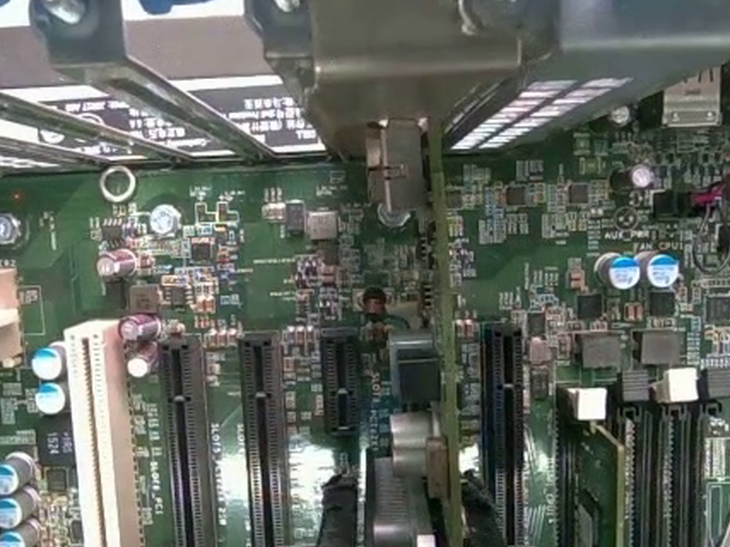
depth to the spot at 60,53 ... 6.4 cm.
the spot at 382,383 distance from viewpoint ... 17.5 cm.
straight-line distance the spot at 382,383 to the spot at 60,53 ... 12.6 cm.
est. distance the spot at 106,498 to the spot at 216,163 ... 8.8 cm.
